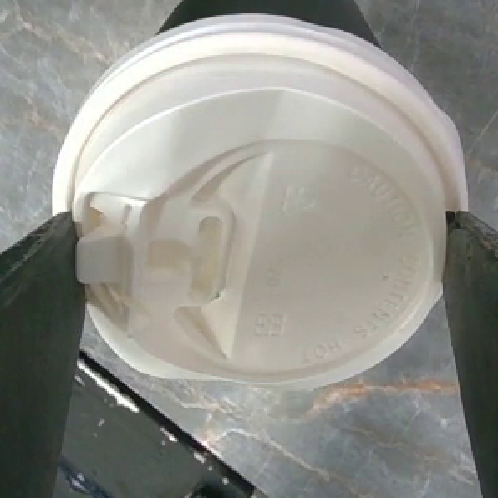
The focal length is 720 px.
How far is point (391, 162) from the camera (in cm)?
13.4
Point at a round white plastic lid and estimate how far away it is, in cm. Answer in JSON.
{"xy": [263, 228], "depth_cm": 13.9}
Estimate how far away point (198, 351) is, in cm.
15.0
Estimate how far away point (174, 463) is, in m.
0.399
